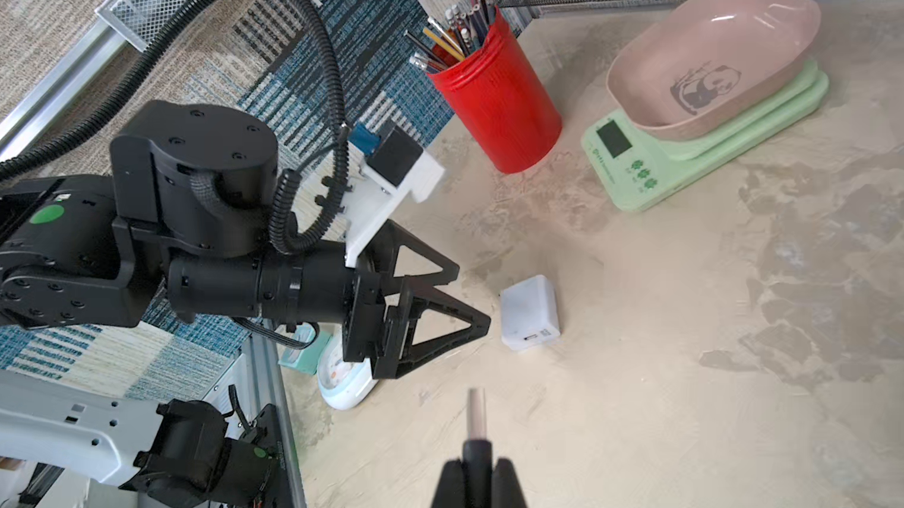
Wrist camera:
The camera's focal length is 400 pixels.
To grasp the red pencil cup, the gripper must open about 0.10 metres.
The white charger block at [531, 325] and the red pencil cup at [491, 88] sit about 0.25 metres from each other.
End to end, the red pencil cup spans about 0.15 metres.
